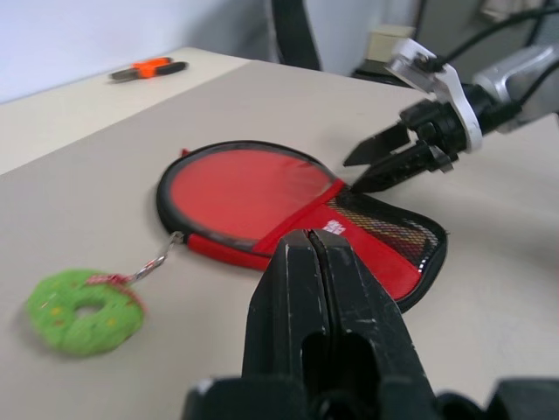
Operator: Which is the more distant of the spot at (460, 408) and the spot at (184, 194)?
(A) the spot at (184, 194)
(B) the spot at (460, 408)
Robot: (A) the spot at (184, 194)
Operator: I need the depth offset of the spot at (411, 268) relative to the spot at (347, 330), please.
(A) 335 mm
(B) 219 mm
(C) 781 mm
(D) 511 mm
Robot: (B) 219 mm
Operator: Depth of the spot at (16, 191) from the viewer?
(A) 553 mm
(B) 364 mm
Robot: (B) 364 mm
